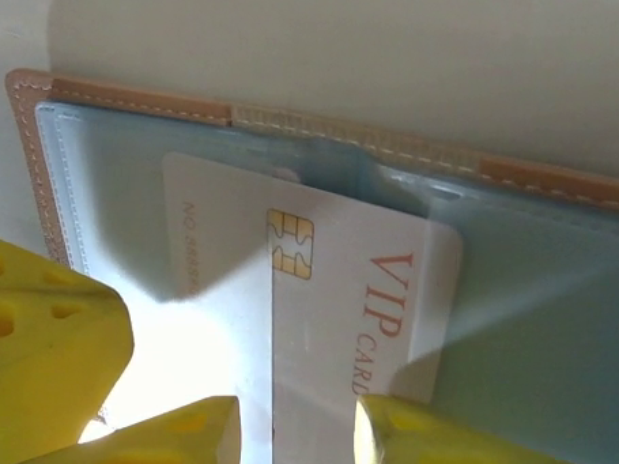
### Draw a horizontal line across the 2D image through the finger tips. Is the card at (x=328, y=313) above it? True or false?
True.

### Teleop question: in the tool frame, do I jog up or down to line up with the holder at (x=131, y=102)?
Up.

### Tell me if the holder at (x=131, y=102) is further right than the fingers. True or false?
False.

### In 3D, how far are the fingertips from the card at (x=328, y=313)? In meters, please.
0.020 meters.

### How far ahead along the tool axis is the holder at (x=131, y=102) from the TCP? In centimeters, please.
3.7 centimeters.

